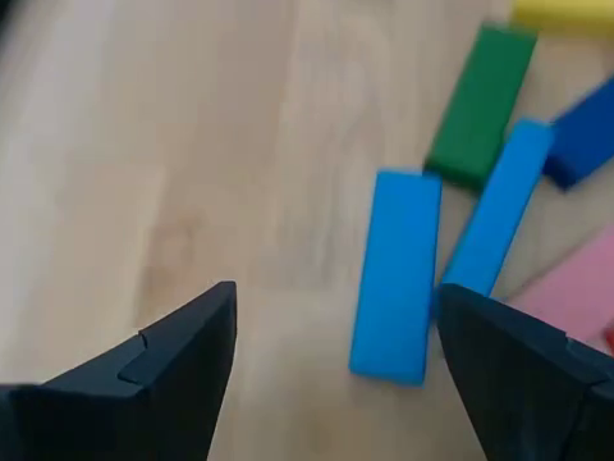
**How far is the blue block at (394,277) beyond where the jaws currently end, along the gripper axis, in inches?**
1.3

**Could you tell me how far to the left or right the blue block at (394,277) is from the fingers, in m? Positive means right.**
0.021

